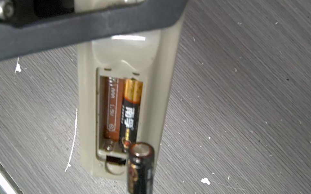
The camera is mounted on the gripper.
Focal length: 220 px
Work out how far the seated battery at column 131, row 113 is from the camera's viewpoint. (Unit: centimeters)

11.2 centimeters

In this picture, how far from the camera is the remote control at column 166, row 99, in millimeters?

112 millimeters

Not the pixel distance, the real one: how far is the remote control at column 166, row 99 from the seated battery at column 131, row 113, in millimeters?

19 millimeters

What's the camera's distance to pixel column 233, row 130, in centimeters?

27.3 centimeters

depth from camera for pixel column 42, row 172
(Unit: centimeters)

27.7 centimeters

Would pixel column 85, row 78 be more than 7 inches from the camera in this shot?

Nope

